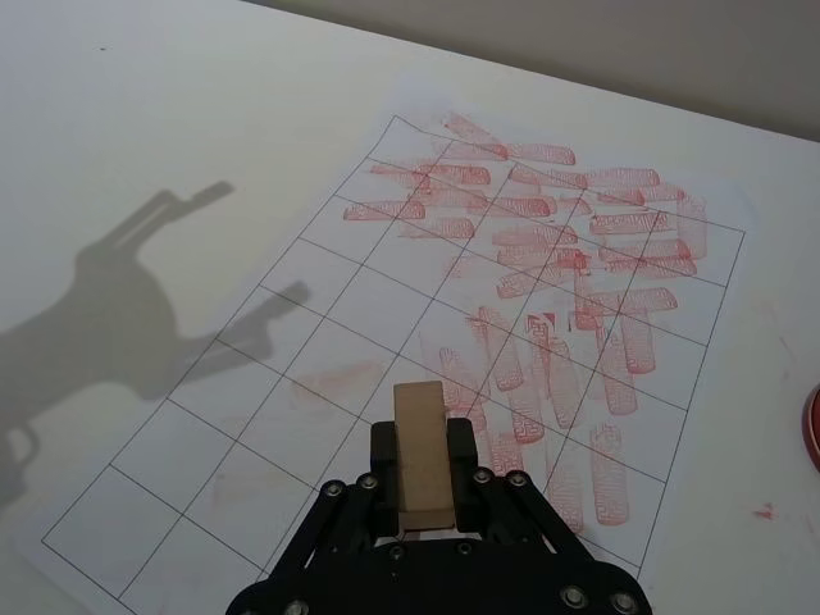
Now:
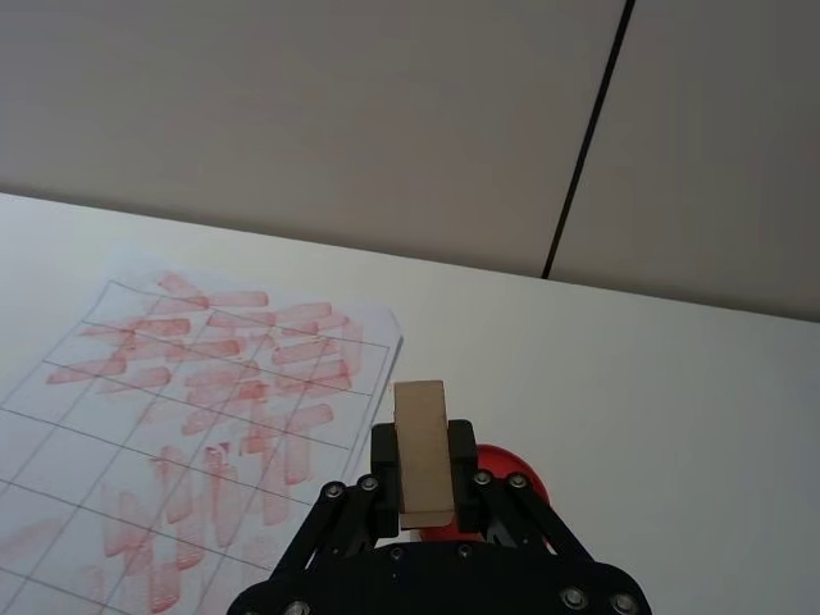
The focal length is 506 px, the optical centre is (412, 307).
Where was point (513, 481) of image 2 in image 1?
on the gripper
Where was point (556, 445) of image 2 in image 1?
out of view
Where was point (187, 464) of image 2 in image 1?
[509, 330]
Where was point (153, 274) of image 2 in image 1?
[438, 114]
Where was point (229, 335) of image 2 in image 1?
[536, 193]
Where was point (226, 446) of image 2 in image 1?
[551, 317]
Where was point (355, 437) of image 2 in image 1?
[710, 332]
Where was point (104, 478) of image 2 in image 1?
[419, 329]
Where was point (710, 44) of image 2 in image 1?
out of view
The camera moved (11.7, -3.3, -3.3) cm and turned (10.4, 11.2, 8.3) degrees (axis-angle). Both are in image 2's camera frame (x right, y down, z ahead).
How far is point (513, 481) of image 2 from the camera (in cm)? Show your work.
In image 1: it moves with the camera, so can't triangulate
Depth ≈ 14.5 cm
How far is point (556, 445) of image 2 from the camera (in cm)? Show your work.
In image 1: out of view, so can't triangulate
Depth ≈ 27.0 cm
